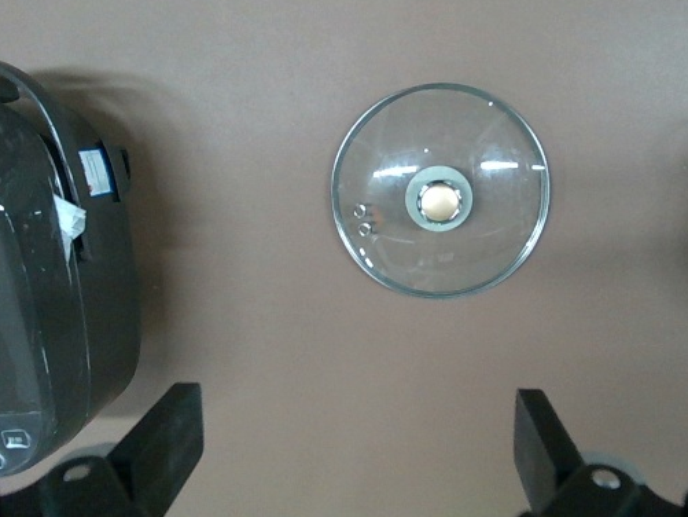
Projected onto the approach axis, the distance from the fingertips to the lid at (441, 183) comes to 383 mm.
To center on the lid at (441, 183), the arm must translate right.
